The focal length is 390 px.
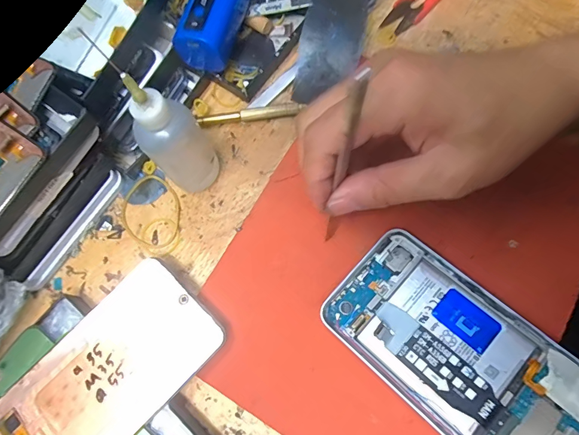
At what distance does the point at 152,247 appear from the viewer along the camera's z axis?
272 mm

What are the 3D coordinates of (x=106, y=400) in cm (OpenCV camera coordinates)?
(-10.7, 10.7, 22.6)

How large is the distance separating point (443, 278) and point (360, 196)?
7.9 centimetres

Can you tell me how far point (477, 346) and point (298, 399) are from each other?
107 mm

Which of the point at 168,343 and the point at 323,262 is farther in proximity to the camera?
the point at 323,262

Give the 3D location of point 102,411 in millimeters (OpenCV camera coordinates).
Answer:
(-108, 112, 224)

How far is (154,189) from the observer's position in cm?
28.3

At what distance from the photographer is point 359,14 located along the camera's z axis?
0.900 ft

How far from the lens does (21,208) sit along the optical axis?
22.5 cm

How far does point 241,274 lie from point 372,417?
11.6 cm

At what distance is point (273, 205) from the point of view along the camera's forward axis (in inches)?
10.59

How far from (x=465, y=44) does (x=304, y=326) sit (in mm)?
242

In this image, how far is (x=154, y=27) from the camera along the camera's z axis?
283 millimetres

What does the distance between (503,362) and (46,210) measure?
0.933 feet

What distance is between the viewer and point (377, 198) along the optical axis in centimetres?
20.1

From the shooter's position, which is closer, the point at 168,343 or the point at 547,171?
the point at 168,343

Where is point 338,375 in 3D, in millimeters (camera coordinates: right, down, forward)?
(30, 95, 233)

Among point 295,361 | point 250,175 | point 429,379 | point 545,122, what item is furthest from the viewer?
point 250,175

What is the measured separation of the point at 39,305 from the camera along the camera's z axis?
265 mm

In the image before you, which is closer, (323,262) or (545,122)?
(545,122)

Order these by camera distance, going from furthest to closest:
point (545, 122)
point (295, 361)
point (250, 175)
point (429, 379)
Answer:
point (250, 175)
point (295, 361)
point (429, 379)
point (545, 122)

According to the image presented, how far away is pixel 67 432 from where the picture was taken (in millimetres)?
221

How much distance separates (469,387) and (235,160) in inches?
8.14
